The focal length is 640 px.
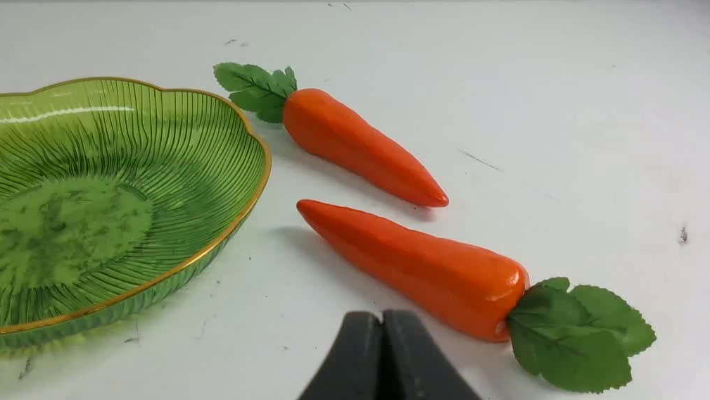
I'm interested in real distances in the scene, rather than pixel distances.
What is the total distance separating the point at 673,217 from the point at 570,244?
0.259ft

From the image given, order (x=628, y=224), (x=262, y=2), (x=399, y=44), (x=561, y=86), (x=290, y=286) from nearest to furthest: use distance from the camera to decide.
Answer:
(x=290, y=286), (x=628, y=224), (x=561, y=86), (x=399, y=44), (x=262, y=2)

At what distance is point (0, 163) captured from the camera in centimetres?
41.4

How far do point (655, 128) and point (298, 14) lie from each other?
388mm

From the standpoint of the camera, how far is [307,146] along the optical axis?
17.88 inches

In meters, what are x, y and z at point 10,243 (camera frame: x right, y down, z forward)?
(-0.197, 0.025, 0.369)

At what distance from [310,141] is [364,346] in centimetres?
35.4

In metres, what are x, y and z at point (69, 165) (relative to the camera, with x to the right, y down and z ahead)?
(-0.191, -0.023, 0.430)

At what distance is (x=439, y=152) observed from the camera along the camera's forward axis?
1.519ft

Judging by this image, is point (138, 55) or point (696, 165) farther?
point (138, 55)

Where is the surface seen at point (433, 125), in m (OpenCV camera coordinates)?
(0.061, -0.059, 0.497)

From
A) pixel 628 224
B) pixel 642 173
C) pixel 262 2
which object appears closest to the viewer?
pixel 628 224

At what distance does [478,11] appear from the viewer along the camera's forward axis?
71.3 cm

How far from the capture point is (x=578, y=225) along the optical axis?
15.54 inches

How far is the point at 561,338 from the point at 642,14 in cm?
56.5

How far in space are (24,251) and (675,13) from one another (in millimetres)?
695

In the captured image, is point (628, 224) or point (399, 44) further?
point (399, 44)

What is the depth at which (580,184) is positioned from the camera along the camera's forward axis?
43.2cm

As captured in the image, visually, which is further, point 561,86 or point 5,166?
point 561,86

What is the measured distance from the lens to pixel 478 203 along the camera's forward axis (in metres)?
0.412

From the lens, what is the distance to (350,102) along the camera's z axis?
1.732ft

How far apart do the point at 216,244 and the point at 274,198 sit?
10.4 cm

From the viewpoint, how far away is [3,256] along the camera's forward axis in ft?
1.180
